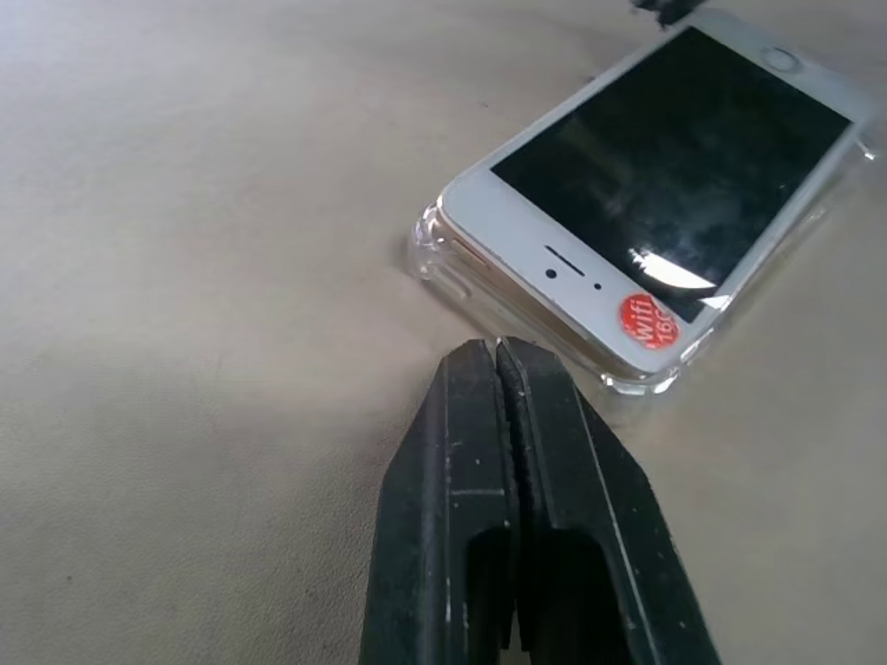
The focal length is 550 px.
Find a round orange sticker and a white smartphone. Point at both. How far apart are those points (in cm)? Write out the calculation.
Round orange sticker: at (647, 322), depth ~ 10.4 cm
White smartphone: at (642, 201), depth ~ 11.9 cm
Difference in the image plane ~ 2.7 cm
Depth difference = 11.9 - 10.4 = 1.5 cm
Straight-line distance = sqrt(difference in the image plane**2 + depth difference**2) = sqrt(2.7**2 + 1.5**2) = 3.1 cm
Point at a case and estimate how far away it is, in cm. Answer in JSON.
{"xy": [506, 311], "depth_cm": 10.9}
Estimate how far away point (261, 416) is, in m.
0.096
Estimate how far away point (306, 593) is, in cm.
8.2
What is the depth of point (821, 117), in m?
0.138
